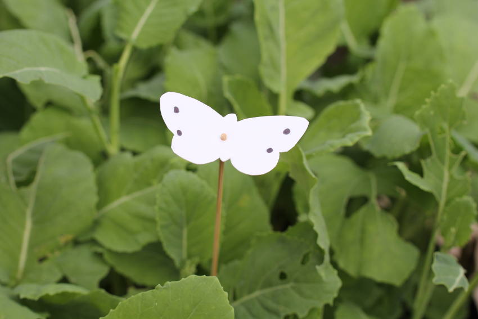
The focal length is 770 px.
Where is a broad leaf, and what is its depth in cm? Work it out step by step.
Position in the image: (406, 63)
Edges: (397, 112), (415, 7)
Apparent size = sqrt((415 - 397)**2 + (112 - 7)**2) = 107 px
Actual size ~ 6.6 cm
Distance from the camera = focal length * actual size / apparent size = 770 * 6.6 / 107 = 47.5 cm
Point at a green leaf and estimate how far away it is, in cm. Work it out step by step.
Position in the image: (440, 145)
Edges: (440, 205), (442, 85)
Apparent size = sqrt((442 - 440)**2 + (205 - 85)**2) = 120 px
Actual size ~ 6.0 cm
Distance from the camera = focal length * actual size / apparent size = 770 * 6.0 / 120 = 38.5 cm
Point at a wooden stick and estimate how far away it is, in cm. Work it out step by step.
Position in the image: (217, 221)
Edges: (214, 274), (222, 161)
Apparent size = sqrt((222 - 214)**2 + (274 - 161)**2) = 113 px
Actual size ~ 5.0 cm
Distance from the camera = focal length * actual size / apparent size = 770 * 5.0 / 113 = 34.1 cm
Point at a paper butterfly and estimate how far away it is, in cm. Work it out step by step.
Position in the image: (228, 134)
Edges: (164, 121), (292, 147)
Apparent size = sqrt((292 - 164)**2 + (147 - 121)**2) = 131 px
Actual size ~ 5.1 cm
Distance from the camera = focal length * actual size / apparent size = 770 * 5.1 / 131 = 30.0 cm
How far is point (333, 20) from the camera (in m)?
0.445
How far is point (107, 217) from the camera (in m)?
0.410
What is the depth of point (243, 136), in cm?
30.2
